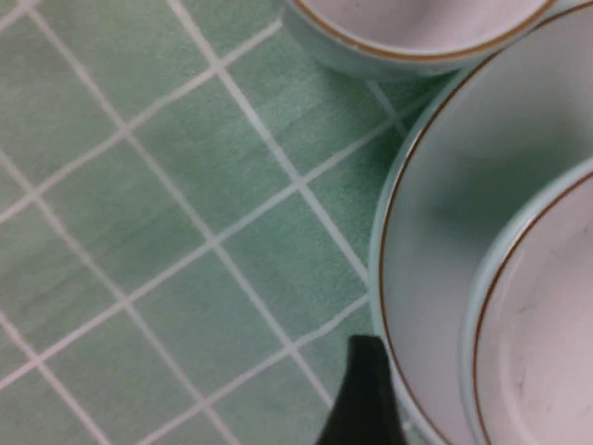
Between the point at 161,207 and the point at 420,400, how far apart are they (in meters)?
0.111

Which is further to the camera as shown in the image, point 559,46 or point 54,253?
point 54,253

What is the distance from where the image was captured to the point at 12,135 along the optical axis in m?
0.192

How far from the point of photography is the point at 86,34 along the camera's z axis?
0.613 feet

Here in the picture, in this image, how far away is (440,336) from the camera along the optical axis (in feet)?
0.627

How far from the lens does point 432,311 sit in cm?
19.1

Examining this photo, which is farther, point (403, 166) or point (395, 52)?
point (403, 166)

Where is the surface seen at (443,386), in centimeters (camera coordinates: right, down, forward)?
(5.0, 5.6, 19.1)

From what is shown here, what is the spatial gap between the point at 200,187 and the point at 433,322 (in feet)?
0.304

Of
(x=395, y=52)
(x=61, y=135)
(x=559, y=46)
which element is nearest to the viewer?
(x=395, y=52)

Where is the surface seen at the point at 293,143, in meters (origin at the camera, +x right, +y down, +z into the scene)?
(-0.001, -0.027, 0.192)

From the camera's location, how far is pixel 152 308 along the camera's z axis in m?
0.202

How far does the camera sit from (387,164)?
0.194 m

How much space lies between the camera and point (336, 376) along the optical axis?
0.671 feet

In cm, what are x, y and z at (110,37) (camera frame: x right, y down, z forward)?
(-6.1, -6.1, 18.7)

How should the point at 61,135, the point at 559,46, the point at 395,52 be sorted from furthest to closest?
the point at 61,135 > the point at 559,46 > the point at 395,52

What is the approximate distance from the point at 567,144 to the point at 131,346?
16.7 centimetres

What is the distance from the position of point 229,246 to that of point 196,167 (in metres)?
0.030

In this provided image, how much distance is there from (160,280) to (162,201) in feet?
0.093

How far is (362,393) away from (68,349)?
148 mm

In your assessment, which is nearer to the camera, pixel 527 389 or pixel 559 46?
pixel 559 46

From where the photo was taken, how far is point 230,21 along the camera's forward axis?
186 mm

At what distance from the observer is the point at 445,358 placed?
0.191 metres
